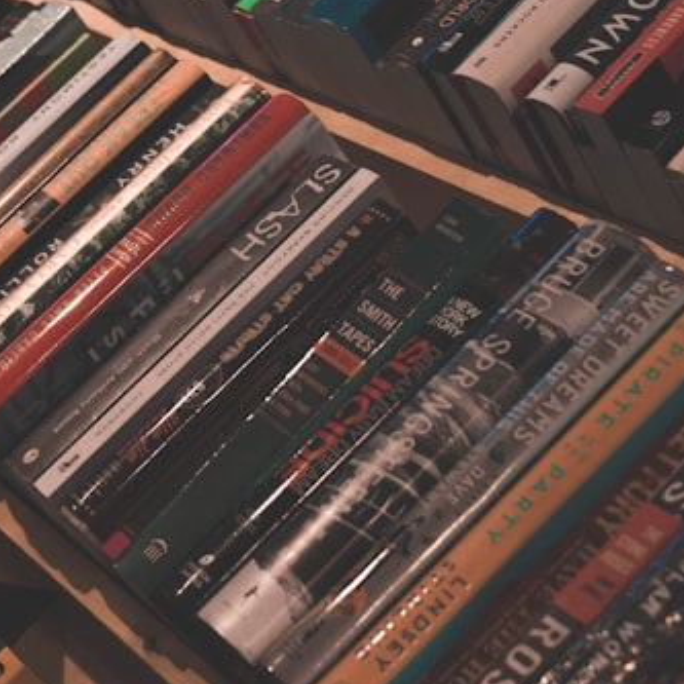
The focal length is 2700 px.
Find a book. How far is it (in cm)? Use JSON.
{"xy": [428, 444], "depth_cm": 108.5}
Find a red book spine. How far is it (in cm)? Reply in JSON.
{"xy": [126, 257], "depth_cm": 127.0}
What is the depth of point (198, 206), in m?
1.27
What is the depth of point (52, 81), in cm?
142.0
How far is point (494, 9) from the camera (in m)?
1.20
